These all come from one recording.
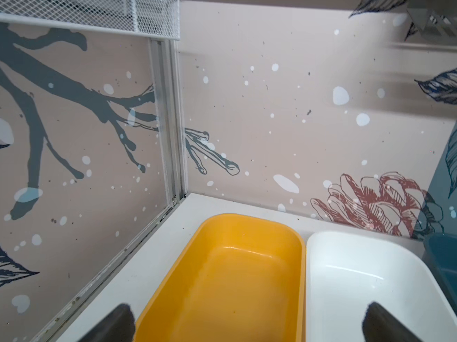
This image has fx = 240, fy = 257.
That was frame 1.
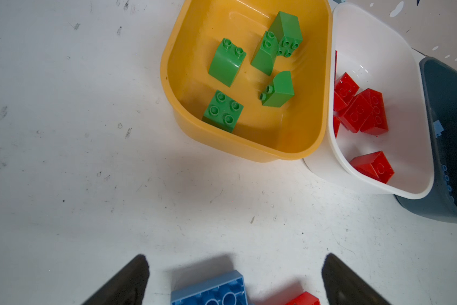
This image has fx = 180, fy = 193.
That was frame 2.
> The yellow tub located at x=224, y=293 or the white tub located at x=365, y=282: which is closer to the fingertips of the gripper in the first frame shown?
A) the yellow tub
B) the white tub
A) the yellow tub
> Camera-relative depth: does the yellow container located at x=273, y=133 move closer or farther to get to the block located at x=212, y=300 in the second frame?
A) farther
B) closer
B) closer
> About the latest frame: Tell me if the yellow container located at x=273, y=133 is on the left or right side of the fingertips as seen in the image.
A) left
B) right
B) right
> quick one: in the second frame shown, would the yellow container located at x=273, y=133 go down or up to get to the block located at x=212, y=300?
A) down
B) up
A) down
